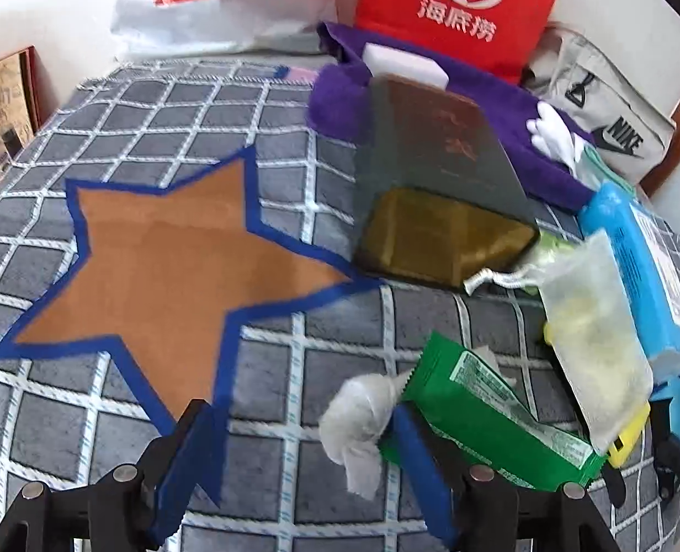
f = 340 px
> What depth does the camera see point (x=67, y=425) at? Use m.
0.097 meters.
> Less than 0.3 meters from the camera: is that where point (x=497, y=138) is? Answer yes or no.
Yes.
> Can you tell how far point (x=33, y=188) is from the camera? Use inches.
6.1 inches.
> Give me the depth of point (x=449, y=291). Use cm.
18.0 centimeters.
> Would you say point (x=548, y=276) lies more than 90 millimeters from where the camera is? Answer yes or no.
Yes.
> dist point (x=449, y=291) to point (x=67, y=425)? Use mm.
199 millimeters.
